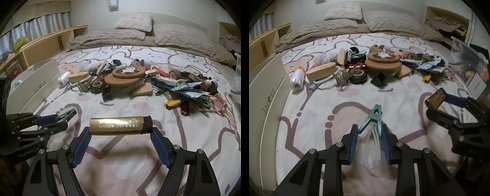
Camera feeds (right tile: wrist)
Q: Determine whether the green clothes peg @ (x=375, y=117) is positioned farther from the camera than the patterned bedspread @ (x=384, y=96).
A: No.
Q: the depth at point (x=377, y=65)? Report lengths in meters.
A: 0.209 m.
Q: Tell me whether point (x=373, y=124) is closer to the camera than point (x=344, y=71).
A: Yes.
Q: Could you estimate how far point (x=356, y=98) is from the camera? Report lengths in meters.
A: I'd say 0.188 m.
